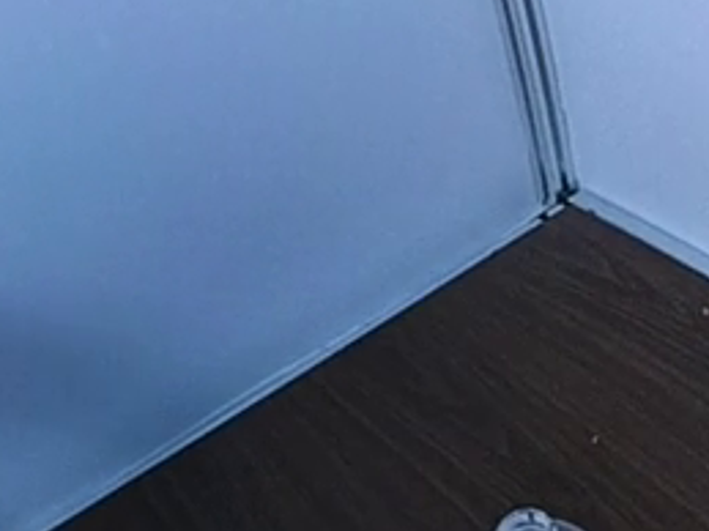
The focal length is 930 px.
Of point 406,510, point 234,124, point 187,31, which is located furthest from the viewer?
point 234,124

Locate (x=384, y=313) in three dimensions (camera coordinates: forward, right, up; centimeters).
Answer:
(81.7, 2.6, -4.2)

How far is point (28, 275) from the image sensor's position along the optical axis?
676 millimetres

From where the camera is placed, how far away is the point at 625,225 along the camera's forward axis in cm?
82.5

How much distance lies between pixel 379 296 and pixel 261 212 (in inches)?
6.29

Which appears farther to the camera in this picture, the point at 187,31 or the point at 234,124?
the point at 234,124

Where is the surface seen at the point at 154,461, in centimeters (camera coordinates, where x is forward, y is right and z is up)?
(75.4, -16.7, -16.3)

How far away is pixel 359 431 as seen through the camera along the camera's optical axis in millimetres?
711

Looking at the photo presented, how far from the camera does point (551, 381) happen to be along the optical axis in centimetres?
69.5

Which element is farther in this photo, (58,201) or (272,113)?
(272,113)

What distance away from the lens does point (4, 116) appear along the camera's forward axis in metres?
0.625

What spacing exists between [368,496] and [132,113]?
33.2 centimetres

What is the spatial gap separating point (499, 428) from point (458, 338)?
111mm

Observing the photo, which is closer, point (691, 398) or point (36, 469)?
point (691, 398)

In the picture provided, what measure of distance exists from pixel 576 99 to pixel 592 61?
0.057 metres

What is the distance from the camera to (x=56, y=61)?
2.072ft

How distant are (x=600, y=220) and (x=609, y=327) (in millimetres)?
146

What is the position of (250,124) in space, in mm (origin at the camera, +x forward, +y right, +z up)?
(734, -82, 113)

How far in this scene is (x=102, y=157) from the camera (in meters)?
0.678

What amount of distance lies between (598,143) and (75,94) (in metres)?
0.465

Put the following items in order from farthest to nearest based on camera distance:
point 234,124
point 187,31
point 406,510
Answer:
1. point 234,124
2. point 187,31
3. point 406,510

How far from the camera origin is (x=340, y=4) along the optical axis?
0.738m

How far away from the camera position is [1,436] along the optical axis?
2.326ft
